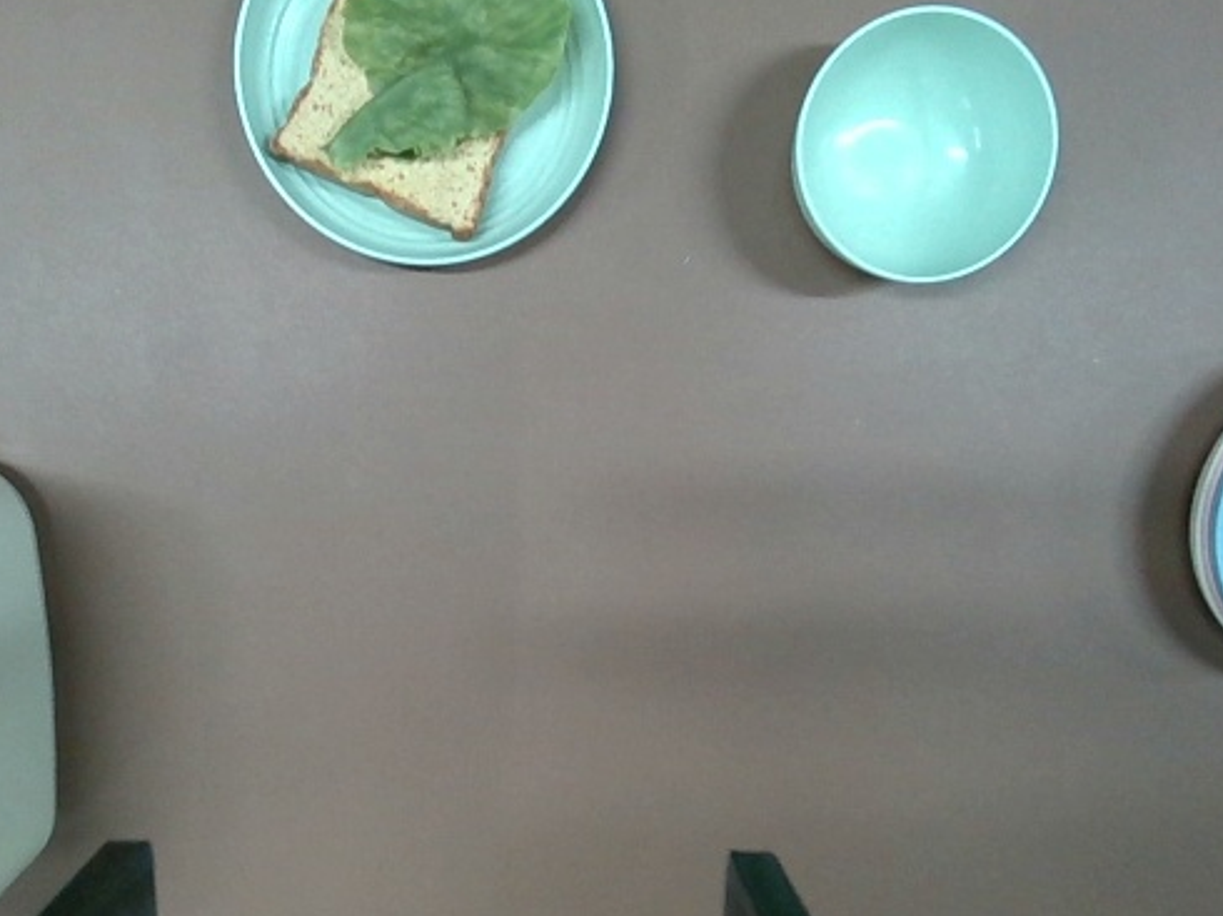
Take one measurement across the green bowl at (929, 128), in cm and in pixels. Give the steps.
Physical size ≈ 13.4 cm
Opposite edges: (925, 6), (925, 280)
Size in the image = 280 − 6 = 274 px
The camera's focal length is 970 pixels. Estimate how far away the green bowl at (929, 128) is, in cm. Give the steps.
Distance = focal length × physical size / size in the image = 970 × 13.4 / 274 = 47.4 cm
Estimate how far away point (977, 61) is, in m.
0.493
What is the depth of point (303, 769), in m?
0.580
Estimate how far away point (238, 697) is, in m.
0.572
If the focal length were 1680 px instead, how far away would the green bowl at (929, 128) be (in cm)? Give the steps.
Distance = focal length × physical size / size in the image = 1680 × 13.4 / 274 = 82.2 cm
